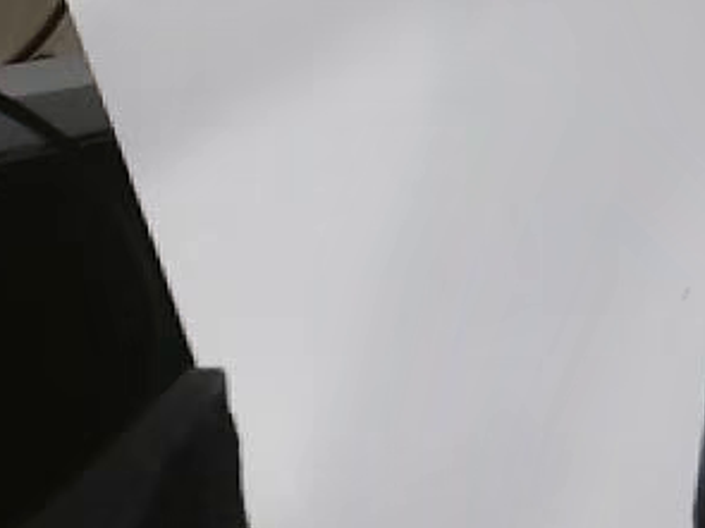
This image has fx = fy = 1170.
Looking at point x=221, y=474 and point x=550, y=89, what sits nearer the lens is point x=221, y=474.
The distance from point x=517, y=156 to point x=221, y=474 is twenty centimetres.
Of the two, point x=108, y=44 and point x=622, y=1, the farther is point x=108, y=44.
From the viewpoint of this photo, point x=517, y=156 is thirty centimetres away.
In this image, the depth of point x=230, y=333 is roughly thirty-three centimetres.
